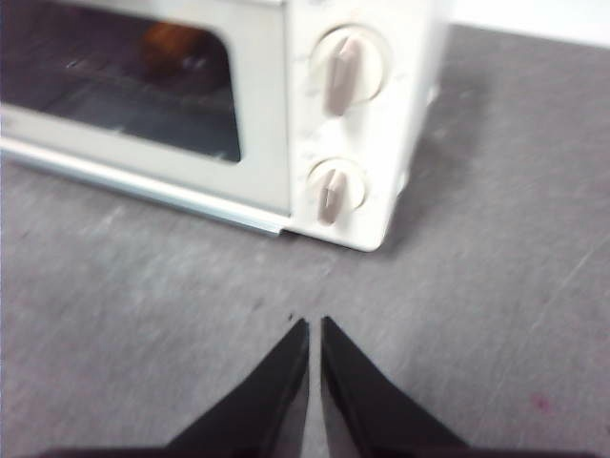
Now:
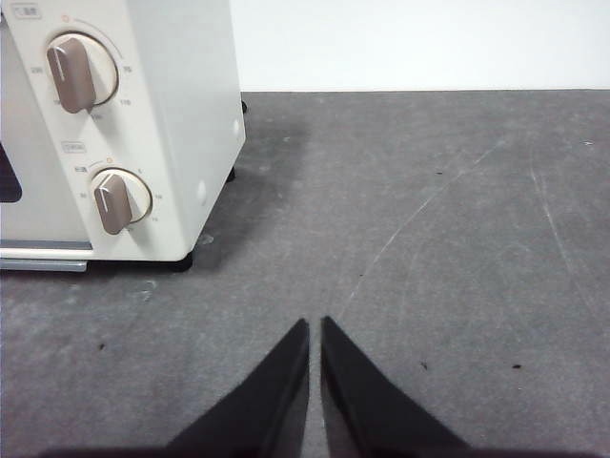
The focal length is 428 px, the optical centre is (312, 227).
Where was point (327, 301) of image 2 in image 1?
[508, 324]
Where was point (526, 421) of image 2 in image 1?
out of view
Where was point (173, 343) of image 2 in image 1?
[355, 333]
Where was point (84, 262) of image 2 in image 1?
[279, 227]
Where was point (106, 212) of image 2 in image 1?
[325, 207]
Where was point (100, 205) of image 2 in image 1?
[323, 201]
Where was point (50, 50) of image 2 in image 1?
[335, 58]
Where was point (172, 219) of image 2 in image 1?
[378, 217]
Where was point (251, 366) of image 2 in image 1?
[430, 381]
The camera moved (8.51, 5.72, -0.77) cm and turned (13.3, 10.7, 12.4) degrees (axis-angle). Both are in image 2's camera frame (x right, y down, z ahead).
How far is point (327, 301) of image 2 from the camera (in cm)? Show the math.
Match in image 1: (508, 324)
Lens distortion: small
Corrected for the turn = (508, 324) rotated by (-13.3, -10.7, -12.4) degrees = (455, 387)
Disparity in x = 455 - 327 = 128 px
Pixels from centre = 455 - 312 = 143 px
Depth = (focal length * move right - pixels from centre * move ahead) / disparity = (428 * 8.51 - 143 * (-0.77)) / 128 = (3642.28 - (-110.11)) / 128 = 3752.39 / 128 = 29.3 cm
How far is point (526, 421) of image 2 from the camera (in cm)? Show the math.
Match in image 1: out of view, so can't triangulate
Depth ~ 22.0 cm
